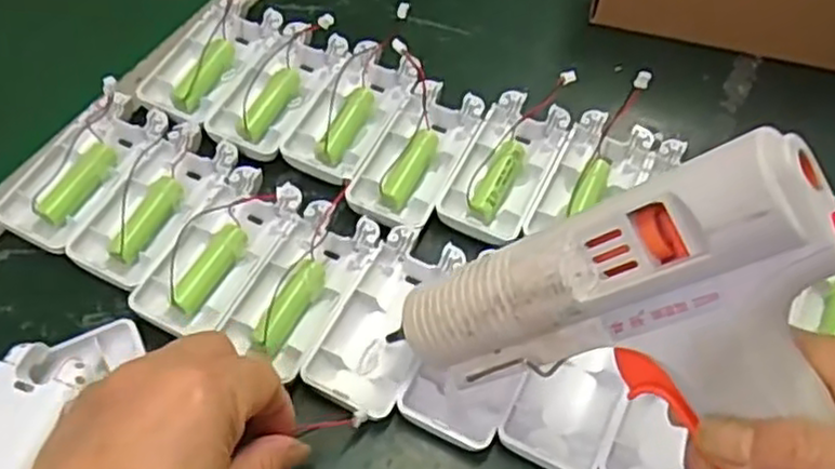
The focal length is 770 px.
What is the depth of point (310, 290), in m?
0.369
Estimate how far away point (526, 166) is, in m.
0.412
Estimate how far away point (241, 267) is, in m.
0.378
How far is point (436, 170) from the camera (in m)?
0.412
